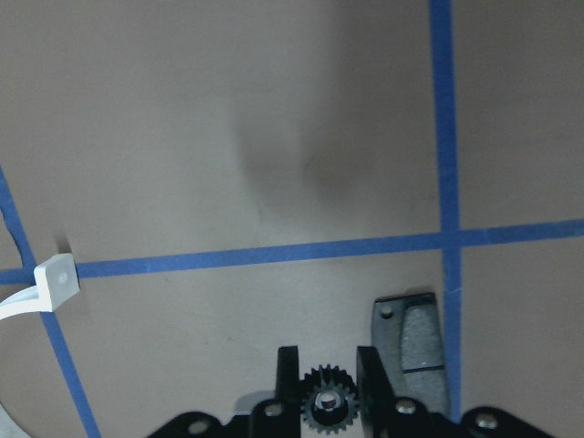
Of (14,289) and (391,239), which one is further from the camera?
(14,289)

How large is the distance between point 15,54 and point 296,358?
0.20m

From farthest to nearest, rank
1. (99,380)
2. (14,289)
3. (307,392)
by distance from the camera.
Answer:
(99,380) > (14,289) > (307,392)

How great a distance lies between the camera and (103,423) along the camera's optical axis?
29.0cm

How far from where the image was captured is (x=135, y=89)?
0.697 feet

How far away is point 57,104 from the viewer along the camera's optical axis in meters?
0.22

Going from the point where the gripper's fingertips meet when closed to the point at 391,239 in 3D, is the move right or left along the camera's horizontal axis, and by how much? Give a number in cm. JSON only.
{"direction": "right", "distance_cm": 4.0}

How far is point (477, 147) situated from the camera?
0.21 m

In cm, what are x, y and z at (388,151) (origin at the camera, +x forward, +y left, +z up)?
(21.5, -4.8, 3.5)

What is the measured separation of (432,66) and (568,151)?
0.268ft

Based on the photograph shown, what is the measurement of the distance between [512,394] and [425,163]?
160 mm

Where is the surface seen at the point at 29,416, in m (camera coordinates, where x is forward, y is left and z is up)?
(0.292, 0.184, -0.136)

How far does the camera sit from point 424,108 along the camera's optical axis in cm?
20.7

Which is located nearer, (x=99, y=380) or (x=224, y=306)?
(x=224, y=306)

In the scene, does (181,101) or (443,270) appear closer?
(181,101)

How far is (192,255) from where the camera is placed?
0.24m

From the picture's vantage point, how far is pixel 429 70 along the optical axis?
0.660 ft

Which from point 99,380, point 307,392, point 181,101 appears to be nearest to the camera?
point 307,392

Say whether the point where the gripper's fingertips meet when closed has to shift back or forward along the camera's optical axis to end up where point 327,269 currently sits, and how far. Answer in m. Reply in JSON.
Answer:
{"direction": "forward", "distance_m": 0.080}

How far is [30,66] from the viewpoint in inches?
8.32

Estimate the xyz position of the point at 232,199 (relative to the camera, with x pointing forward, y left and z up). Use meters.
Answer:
(0.229, 0.034, 0.012)

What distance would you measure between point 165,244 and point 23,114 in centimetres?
9.9

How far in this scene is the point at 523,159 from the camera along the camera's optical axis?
0.21m

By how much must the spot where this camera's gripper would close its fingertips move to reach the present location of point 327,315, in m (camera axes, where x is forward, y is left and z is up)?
(0.090, -0.007, 0.002)

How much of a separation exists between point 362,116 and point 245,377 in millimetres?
175

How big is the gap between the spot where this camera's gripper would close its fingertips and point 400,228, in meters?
0.10

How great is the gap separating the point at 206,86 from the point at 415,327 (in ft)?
0.56
